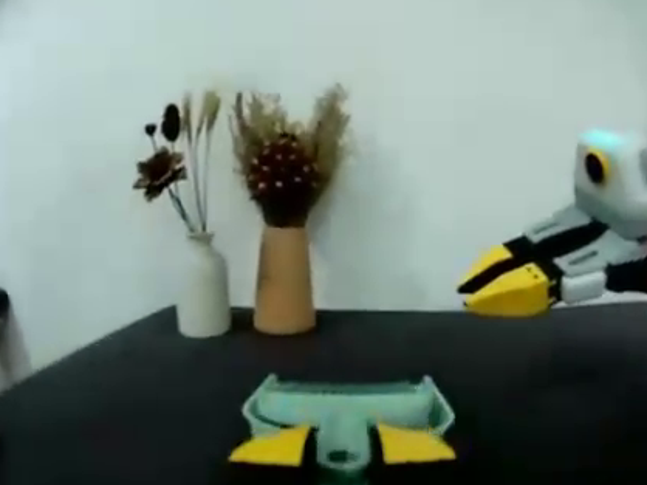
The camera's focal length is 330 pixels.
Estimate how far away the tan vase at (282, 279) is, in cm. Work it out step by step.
True size ≈ 7.2 cm
Endpoints: (257, 279), (311, 279)
Size in pixels = 311 - 257 = 54 px
Depth = focal length · true size / size in pixels = 330 · 7.2 / 54 = 44.0 cm
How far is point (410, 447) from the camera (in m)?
0.085
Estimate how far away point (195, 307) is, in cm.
38.7
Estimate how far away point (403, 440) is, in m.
0.090
